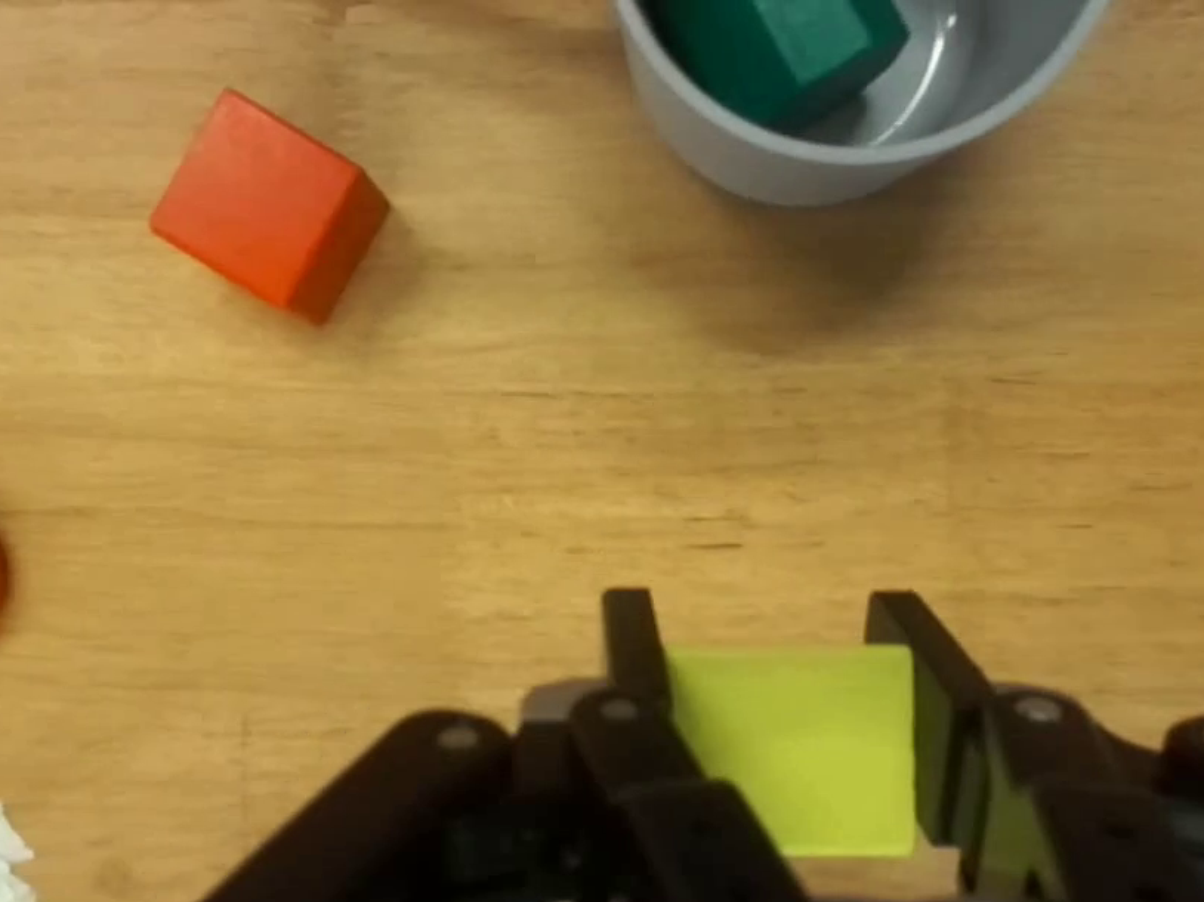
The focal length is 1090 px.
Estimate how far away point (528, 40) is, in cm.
23.8
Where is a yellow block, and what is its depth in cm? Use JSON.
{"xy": [796, 754], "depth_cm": 14.6}
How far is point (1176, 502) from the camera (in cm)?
23.9
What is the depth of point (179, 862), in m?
0.26
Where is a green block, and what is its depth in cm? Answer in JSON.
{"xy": [796, 51], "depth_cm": 19.6}
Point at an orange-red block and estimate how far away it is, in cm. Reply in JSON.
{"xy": [265, 206], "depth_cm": 21.4}
